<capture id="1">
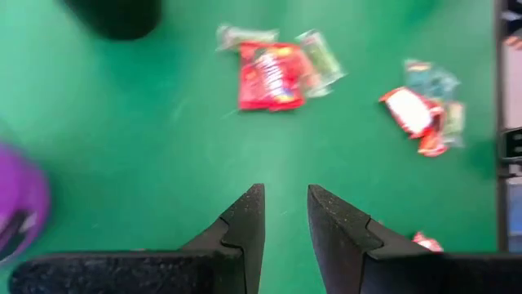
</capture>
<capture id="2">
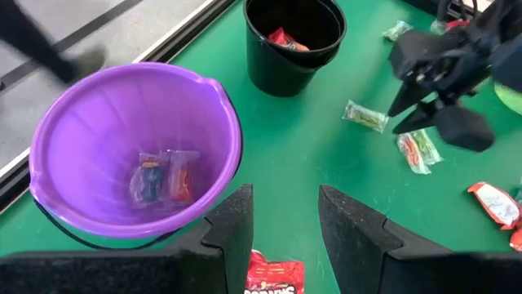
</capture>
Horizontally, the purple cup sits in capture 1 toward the left.
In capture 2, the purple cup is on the left.
